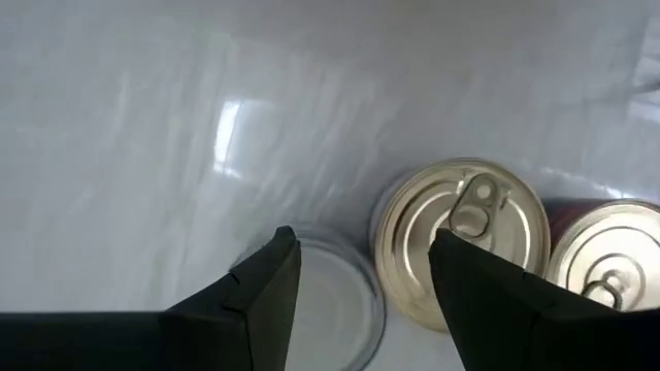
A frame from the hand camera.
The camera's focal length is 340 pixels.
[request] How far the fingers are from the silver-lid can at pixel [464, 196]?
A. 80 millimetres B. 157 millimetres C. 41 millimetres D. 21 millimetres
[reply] A. 80 millimetres
